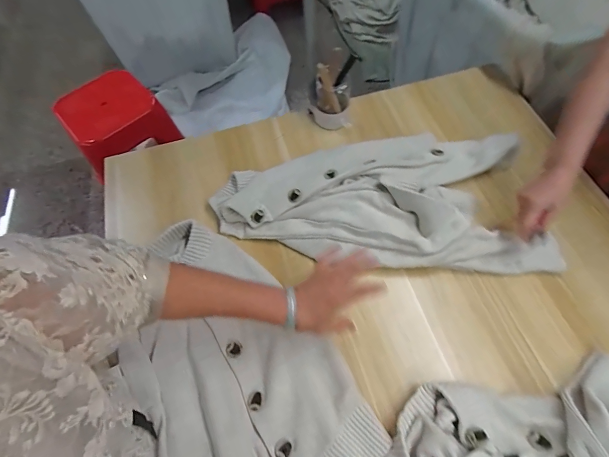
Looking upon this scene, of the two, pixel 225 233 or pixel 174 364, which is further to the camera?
pixel 225 233

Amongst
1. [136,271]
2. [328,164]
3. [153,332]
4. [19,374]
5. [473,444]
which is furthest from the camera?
[328,164]

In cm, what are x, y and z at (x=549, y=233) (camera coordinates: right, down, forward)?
(44.5, 0.9, 61.1)

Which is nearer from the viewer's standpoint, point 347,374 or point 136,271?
point 136,271

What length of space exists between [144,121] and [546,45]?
116.0 centimetres

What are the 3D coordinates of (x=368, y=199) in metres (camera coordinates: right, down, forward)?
(0.118, -0.054, 0.623)

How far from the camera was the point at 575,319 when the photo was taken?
0.573m

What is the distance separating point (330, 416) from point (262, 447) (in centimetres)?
10.8

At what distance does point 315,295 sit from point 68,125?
3.951 ft

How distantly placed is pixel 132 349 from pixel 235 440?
22.1 centimetres

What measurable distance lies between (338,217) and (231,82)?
1.531m

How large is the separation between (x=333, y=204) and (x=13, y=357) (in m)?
0.514

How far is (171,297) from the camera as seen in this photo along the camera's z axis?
1.303 feet

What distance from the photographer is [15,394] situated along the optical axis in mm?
192

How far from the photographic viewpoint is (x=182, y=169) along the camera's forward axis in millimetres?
783

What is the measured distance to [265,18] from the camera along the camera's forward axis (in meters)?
1.959

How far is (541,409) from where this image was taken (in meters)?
0.501

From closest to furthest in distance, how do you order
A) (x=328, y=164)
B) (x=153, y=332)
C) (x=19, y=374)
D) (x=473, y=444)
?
(x=19, y=374)
(x=473, y=444)
(x=153, y=332)
(x=328, y=164)

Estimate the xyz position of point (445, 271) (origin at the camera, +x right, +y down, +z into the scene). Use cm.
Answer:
(26.2, 8.0, 62.6)

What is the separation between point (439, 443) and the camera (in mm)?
466

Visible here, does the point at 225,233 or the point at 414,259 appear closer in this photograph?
the point at 414,259

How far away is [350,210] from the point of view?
62.7 cm

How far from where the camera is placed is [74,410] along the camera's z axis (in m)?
0.237
